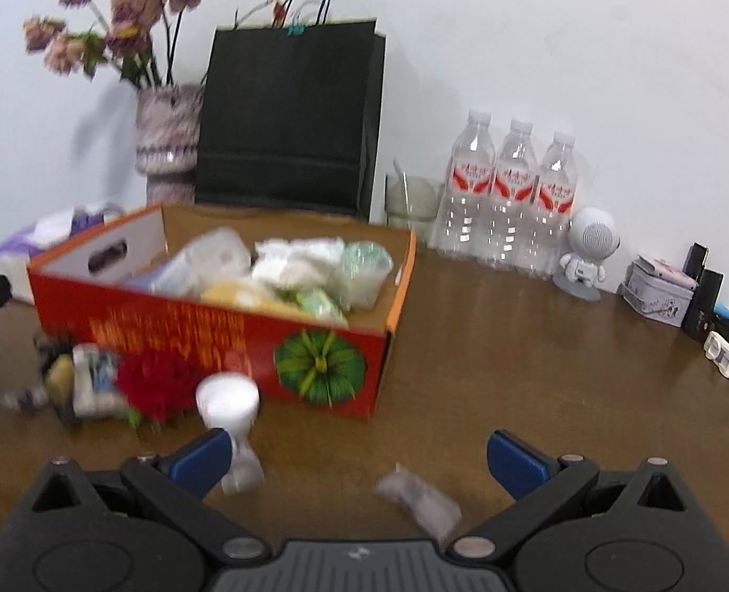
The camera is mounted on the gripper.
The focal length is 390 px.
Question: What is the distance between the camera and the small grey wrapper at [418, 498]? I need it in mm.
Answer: approx. 195mm

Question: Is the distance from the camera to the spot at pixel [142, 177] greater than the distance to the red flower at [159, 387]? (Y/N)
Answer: Y

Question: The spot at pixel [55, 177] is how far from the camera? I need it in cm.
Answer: approx. 75.4cm

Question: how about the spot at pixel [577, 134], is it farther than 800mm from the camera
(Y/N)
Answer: N

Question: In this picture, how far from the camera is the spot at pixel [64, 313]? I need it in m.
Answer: approx. 0.266m

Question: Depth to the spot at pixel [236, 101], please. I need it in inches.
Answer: approx. 19.6in

